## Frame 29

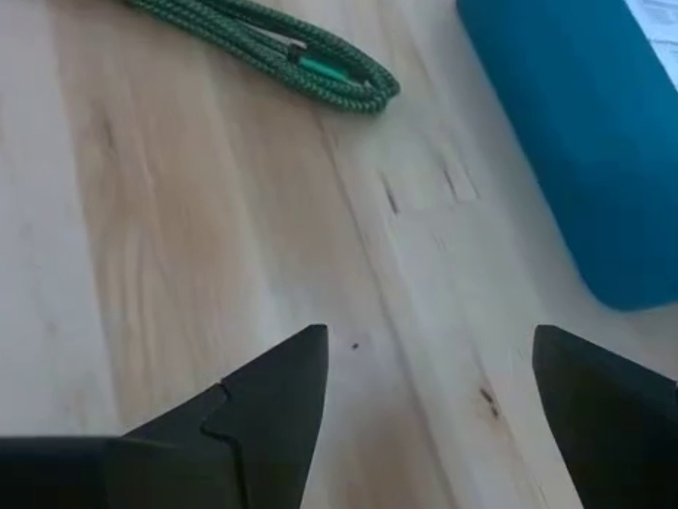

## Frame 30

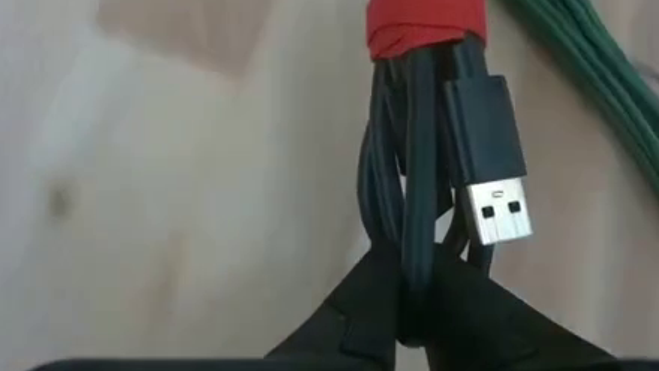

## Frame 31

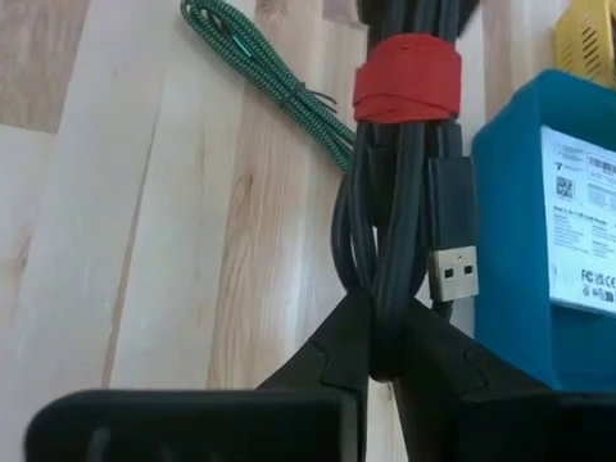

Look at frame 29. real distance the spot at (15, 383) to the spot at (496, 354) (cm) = 13.4
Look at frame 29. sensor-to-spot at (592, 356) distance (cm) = 8.2
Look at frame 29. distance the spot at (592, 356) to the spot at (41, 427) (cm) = 12.2
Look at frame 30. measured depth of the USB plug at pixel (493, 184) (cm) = 9.5
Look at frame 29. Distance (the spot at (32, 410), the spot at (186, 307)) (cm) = 4.1
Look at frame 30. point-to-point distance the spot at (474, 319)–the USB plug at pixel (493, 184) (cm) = 3.5
